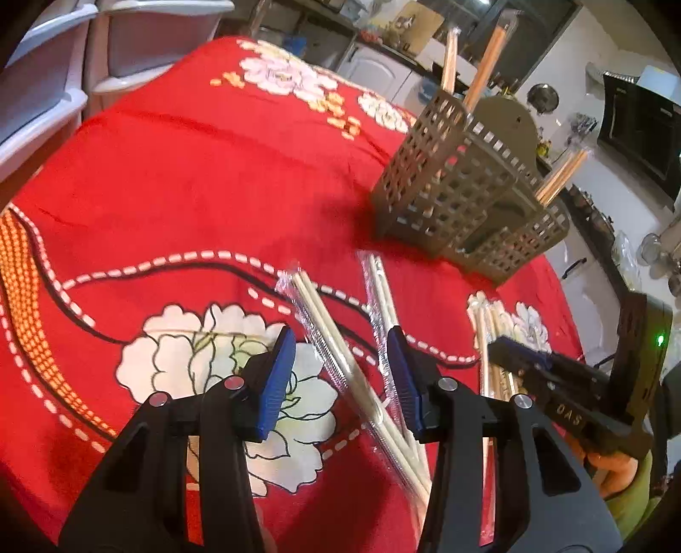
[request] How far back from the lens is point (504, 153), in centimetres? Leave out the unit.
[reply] 21
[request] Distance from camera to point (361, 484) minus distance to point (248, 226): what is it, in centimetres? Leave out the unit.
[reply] -6
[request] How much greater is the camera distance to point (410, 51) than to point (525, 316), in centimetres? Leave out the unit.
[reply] 123
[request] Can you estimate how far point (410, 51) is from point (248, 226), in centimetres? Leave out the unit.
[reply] 229
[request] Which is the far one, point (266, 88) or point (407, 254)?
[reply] point (266, 88)
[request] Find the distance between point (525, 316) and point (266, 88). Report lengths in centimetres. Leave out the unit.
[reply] 45
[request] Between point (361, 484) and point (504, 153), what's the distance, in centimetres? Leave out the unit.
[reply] 29
